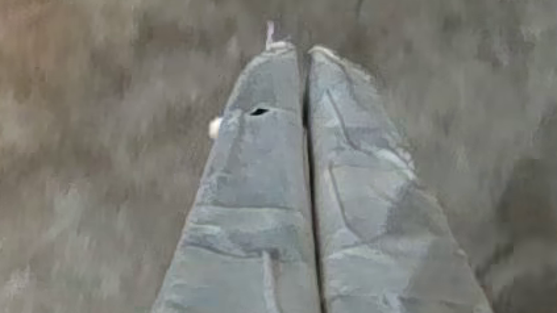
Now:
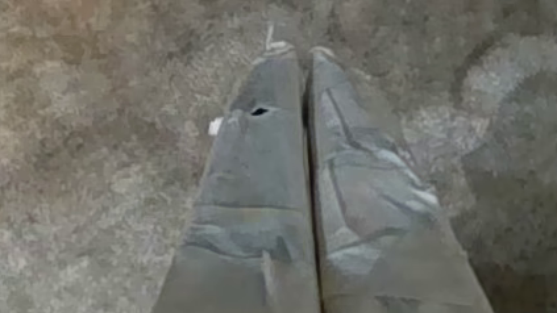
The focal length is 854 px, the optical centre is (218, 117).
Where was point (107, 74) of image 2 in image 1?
[51, 109]
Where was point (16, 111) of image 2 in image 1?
out of view
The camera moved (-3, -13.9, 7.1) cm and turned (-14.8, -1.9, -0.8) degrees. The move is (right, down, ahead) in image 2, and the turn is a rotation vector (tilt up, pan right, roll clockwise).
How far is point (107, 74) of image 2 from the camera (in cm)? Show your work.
Same point in image 1: (51, 109)
Lens distortion: small
With the camera's turn undone = (51, 109) rotated by (14.8, 1.9, 0.8) degrees = (76, -119)
Disparity in y = -119 - 74 = -193 px
Pixels from centre = -119 - 117 = -236 px
Depth = (focal length · move down - pixels from centre · move ahead) / disparity = (854 · (-13.9) - (-236) · 7.1) / (-193) = (-11870.6 - (-1675.6)) / (-193) = -10195 / (-193) = 52.8 cm
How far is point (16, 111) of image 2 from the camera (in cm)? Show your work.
Same point in image 1: out of view, so can't triangulate
Depth by eye ≈ 52.6 cm
